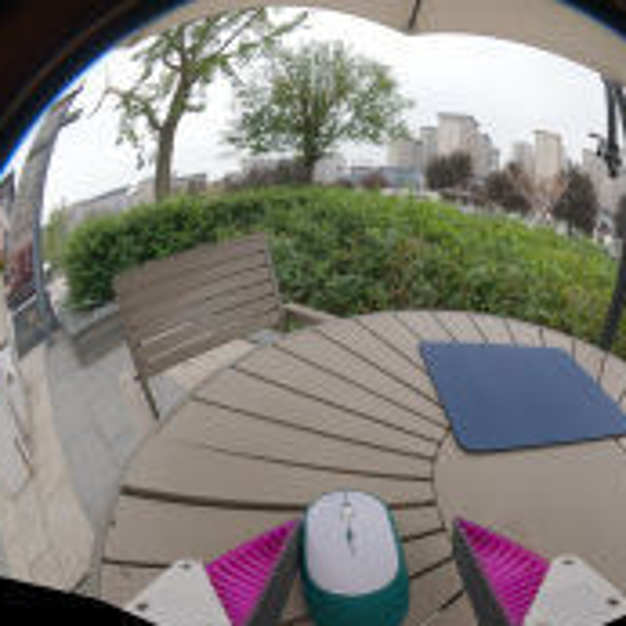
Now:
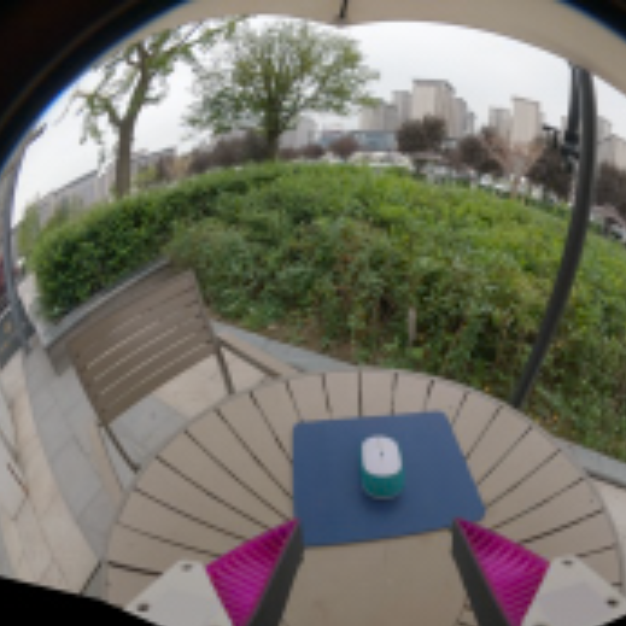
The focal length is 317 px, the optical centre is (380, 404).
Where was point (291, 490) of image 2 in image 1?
[436, 398]
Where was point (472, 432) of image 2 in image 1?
[593, 368]
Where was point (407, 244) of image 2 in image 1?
[458, 257]
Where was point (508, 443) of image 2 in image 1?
[623, 381]
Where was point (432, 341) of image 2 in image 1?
hidden
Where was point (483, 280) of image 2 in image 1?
[536, 288]
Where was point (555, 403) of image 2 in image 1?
hidden
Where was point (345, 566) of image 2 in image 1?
[528, 474]
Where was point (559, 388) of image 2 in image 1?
hidden
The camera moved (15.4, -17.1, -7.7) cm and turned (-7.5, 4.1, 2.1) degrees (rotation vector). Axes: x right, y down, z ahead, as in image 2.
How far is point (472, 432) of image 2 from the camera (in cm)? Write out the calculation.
Same point in image 1: (593, 368)
Lens distortion: too large to triangulate
Depth ≈ 51.3 cm
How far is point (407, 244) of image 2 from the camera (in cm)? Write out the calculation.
Same point in image 1: (458, 257)
Lens distortion: too large to triangulate
Depth ≈ 158.9 cm
